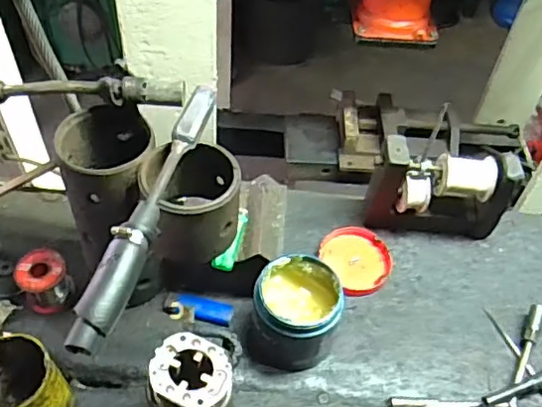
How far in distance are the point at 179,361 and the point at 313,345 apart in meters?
0.163

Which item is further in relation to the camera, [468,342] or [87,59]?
[87,59]

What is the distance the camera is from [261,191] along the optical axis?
0.684 metres

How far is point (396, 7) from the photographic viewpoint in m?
0.867

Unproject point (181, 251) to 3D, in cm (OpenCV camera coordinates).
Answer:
(-8.2, 4.4, 52.9)

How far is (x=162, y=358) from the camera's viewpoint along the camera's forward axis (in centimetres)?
51.3

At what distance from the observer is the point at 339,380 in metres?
0.644

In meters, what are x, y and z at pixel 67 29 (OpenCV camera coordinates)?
(-0.771, -0.662, 2.198)

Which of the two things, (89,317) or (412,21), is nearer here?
(89,317)

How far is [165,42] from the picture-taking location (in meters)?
0.783

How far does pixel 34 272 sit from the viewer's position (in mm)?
645

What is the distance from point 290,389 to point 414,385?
140 millimetres

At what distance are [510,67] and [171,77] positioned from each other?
0.744 m

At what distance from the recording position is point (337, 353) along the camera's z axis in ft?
2.182

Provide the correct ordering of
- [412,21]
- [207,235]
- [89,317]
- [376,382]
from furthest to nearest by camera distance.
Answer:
[412,21] > [376,382] > [207,235] > [89,317]

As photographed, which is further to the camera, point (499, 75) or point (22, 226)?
point (499, 75)

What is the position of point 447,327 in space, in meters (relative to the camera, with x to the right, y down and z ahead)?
(0.212, 0.149, 0.695)

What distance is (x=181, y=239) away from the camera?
1.693 ft

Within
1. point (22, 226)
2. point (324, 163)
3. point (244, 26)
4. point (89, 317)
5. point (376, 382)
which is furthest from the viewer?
point (244, 26)

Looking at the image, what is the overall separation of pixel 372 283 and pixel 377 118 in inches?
18.59

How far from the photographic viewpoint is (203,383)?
1.664 ft

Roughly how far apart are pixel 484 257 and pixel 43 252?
1.825ft

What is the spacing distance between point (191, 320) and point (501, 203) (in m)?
0.402
